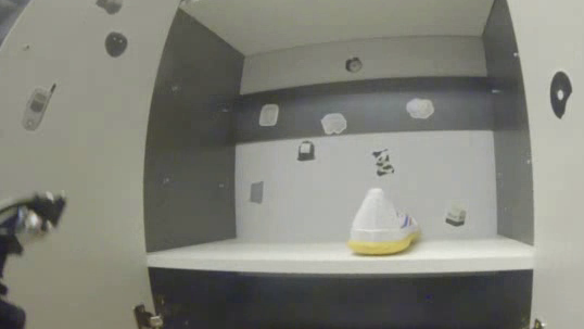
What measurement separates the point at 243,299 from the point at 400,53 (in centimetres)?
60.7

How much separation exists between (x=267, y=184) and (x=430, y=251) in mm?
387

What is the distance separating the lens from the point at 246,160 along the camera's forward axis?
2.267ft

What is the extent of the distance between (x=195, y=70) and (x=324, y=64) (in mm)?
249

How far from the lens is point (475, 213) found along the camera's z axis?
0.522 m

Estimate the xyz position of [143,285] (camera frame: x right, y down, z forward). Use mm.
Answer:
(-199, 154, 391)

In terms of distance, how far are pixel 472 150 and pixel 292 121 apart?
33.9 centimetres

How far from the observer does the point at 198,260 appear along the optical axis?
1.298 ft

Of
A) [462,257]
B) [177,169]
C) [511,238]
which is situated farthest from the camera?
[177,169]

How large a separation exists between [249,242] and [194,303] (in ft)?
0.629

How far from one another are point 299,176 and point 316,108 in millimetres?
150

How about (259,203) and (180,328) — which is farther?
(259,203)

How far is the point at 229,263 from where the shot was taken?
377mm

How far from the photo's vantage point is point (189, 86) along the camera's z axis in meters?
0.555

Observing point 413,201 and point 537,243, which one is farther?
point 413,201

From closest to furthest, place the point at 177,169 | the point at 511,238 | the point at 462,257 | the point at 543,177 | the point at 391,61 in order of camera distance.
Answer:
1. the point at 543,177
2. the point at 462,257
3. the point at 511,238
4. the point at 177,169
5. the point at 391,61

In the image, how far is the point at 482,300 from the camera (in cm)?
47.1

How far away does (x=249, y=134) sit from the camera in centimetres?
69.7

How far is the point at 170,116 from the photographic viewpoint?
0.507 meters

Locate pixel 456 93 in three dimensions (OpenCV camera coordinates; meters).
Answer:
(0.282, -0.156, 0.568)

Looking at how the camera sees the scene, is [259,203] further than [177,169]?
Yes

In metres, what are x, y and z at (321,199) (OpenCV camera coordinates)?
(0.054, 0.071, 0.628)

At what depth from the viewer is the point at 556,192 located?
0.700ft
